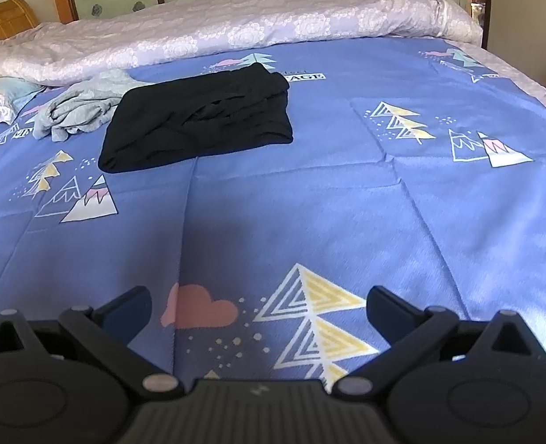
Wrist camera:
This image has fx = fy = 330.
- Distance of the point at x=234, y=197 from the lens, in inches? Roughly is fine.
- 15 inches.
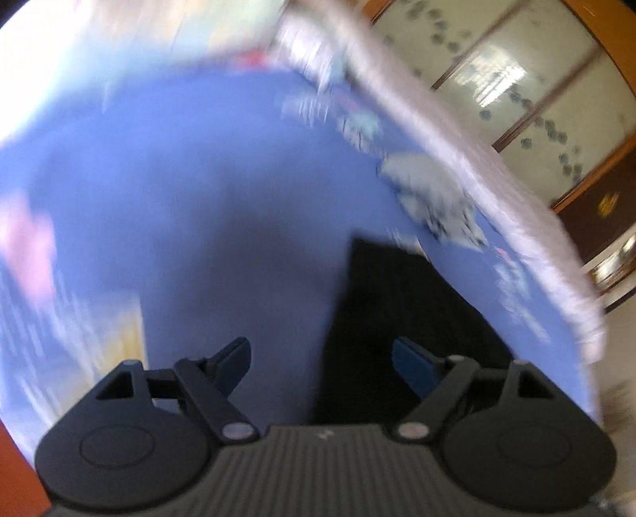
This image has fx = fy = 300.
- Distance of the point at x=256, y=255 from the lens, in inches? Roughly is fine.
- 10 inches.
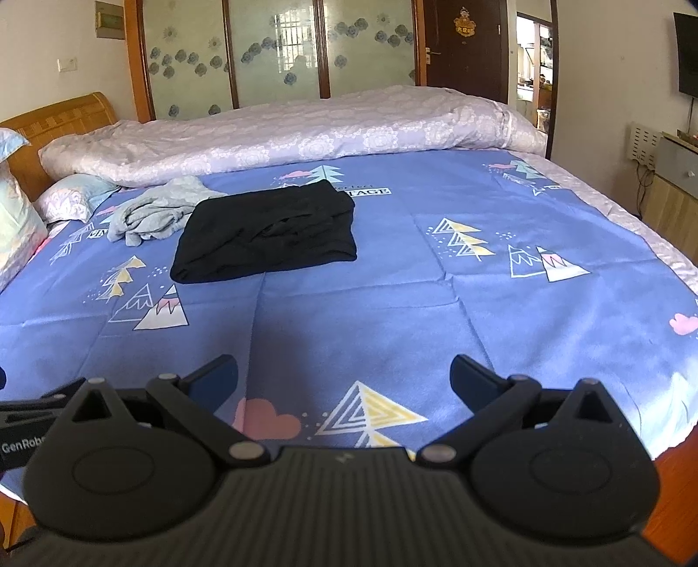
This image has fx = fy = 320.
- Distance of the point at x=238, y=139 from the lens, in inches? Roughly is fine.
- 40 inches.
